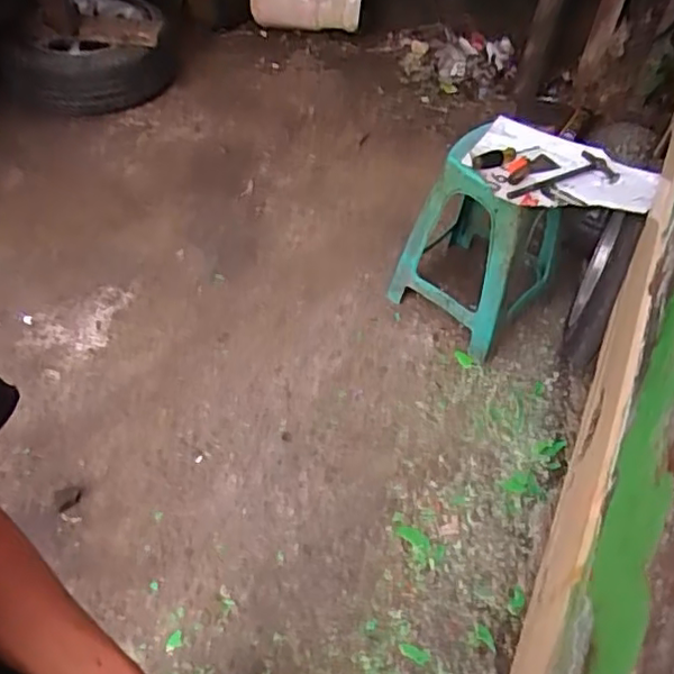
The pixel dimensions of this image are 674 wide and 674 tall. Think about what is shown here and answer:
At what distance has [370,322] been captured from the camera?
5.768 feet

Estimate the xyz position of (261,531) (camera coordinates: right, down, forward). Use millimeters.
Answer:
(-157, 403, 1405)

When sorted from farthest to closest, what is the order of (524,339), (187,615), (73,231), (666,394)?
(73,231)
(524,339)
(187,615)
(666,394)

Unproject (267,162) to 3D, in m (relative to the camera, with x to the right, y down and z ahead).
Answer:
(-0.223, -0.563, 2.192)

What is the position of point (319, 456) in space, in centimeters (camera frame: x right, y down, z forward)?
(-3.8, 26.4, 150.1)

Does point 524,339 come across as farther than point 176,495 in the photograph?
Yes

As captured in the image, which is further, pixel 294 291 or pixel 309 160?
pixel 309 160

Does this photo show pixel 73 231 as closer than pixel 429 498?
No

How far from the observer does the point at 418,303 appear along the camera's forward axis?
1776 mm

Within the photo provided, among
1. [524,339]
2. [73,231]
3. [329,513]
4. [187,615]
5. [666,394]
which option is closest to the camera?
[666,394]

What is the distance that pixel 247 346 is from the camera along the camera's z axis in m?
1.683

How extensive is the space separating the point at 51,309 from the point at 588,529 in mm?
1445

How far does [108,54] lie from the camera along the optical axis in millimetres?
2252

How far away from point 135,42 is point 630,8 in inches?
64.86

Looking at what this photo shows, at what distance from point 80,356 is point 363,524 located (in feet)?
2.595

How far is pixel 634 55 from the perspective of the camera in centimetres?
232.6

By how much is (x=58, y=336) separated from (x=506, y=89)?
175.1 centimetres

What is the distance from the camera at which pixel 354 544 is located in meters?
1.386

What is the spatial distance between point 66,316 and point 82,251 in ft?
0.917

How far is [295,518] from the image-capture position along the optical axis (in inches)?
55.68

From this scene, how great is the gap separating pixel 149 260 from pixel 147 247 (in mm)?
42

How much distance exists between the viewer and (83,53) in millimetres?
2246

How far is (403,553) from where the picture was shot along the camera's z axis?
4.561 ft
